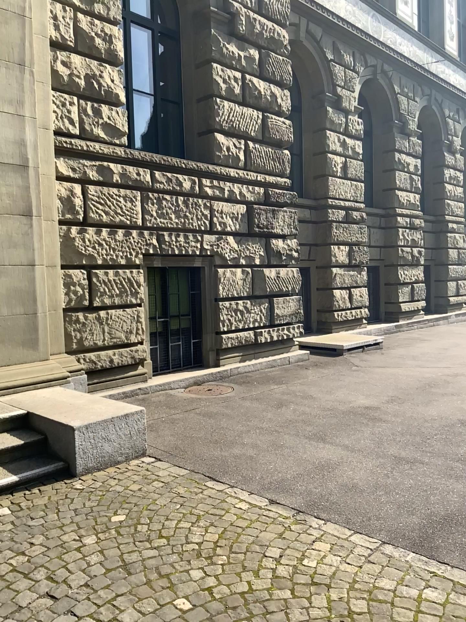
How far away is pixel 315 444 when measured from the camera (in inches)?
177

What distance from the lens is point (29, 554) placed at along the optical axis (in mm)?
2883

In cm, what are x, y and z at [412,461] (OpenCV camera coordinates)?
(143, 124, 410)

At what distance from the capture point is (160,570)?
2.68 m

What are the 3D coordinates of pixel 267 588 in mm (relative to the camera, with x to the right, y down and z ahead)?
(170, 1379, 2521)

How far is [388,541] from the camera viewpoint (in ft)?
9.69

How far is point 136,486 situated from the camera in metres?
3.77

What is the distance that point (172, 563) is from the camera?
2.74m

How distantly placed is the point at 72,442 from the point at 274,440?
67.9 inches

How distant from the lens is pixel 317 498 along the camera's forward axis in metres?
3.50

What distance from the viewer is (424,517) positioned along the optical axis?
10.6 ft

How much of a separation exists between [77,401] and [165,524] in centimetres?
183

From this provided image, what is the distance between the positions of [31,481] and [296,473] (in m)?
1.96

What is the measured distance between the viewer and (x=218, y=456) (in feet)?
14.0

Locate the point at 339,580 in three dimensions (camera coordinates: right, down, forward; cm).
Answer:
(54, 138, 259)
